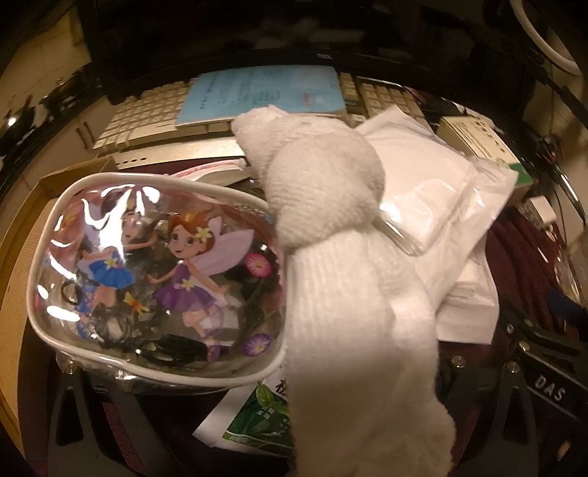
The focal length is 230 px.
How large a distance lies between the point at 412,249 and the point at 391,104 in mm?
221

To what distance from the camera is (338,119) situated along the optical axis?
19.1cm

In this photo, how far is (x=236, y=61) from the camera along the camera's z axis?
8.64 inches

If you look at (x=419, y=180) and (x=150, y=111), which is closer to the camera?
(x=419, y=180)

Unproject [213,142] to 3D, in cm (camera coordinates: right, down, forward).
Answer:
(-8.2, -10.8, 20.5)

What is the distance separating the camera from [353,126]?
19.7 cm

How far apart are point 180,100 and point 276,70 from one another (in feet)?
0.41

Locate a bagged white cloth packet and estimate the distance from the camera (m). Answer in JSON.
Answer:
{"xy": [434, 184], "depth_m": 0.104}

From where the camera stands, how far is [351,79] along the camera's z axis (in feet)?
0.75

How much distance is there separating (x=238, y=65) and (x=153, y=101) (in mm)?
128

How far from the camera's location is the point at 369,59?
21.2 centimetres

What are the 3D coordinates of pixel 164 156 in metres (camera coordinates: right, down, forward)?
(-0.137, -0.096, 0.200)

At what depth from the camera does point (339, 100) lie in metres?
0.19

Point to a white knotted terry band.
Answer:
[331, 220]

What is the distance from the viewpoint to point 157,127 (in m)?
0.20

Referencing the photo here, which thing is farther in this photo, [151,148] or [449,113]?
[449,113]

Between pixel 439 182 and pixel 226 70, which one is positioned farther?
pixel 226 70

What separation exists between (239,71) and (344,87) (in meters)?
0.13

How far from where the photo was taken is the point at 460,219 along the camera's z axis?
0.309ft
